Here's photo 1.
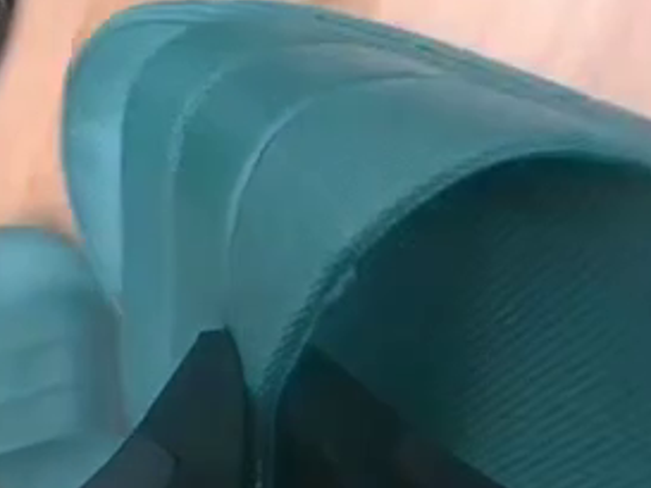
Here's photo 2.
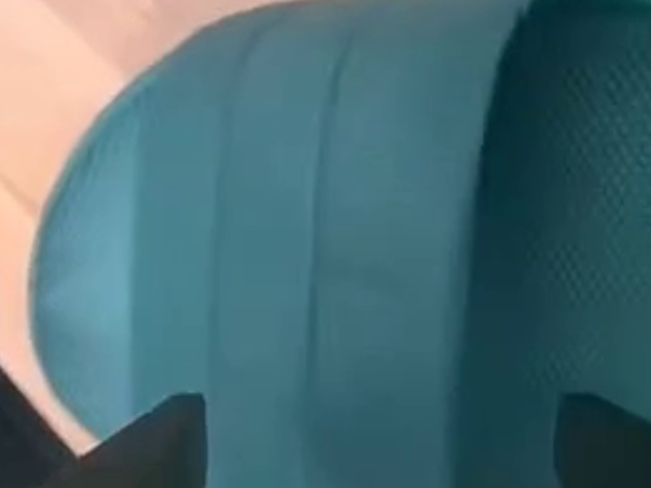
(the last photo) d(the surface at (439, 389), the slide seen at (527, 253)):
1.0 inches
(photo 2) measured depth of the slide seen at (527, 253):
4.6 inches
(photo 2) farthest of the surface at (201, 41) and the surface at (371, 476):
the surface at (201, 41)
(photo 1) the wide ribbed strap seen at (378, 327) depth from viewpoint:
5.4 inches
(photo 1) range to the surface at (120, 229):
6.0 inches
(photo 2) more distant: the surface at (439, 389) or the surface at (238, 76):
the surface at (238, 76)
